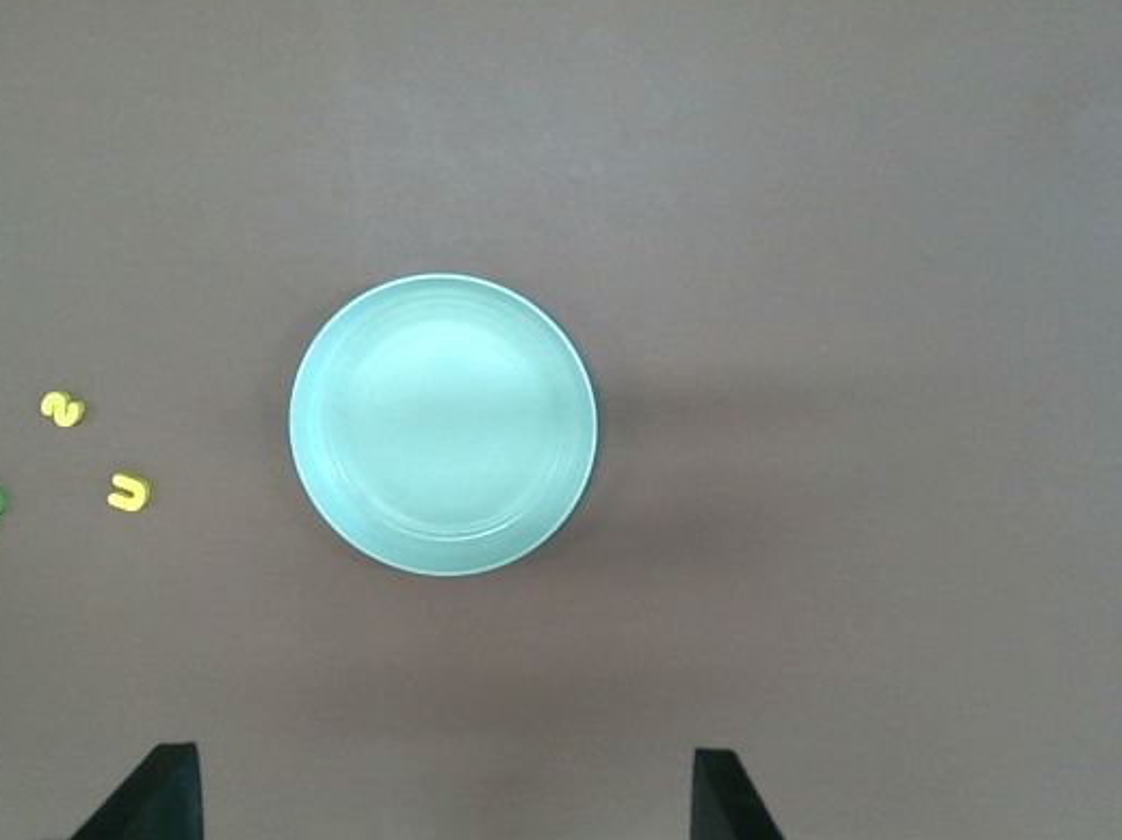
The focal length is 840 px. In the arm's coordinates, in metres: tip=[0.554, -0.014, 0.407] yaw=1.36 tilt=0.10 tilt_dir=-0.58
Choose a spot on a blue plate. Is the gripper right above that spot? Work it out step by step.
Blue plate: at (445, 405)
Where the gripper would land: (510, 426)
Gap right in the picture ≈ -0.043 m
Gap up in the picture ≈ 0.013 m
Picture right, in the arm's axes = (cos(yaw), sin(yaw)) = (cos(1.36), sin(1.36)) = (0.209, 0.978)
Picture up, in the arm's axes = (-sin(yaw), cos(yaw)) = (-0.978, 0.209)
Move = gap right × picture right + gap up × picture up = -0.043 × (0.209, 0.978) + 0.013 × (-0.978, 0.209) = (-0.022, -0.039) m
Goal = tip + move = (0.554, -0.014) + (-0.022, -0.039) = (0.532, -0.053) m
Length of the move = √((-0.022)² + (-0.039)²) = 0.045 m
Lined up (within 0.02 m)? 0.045 ≥ 0.02, so no
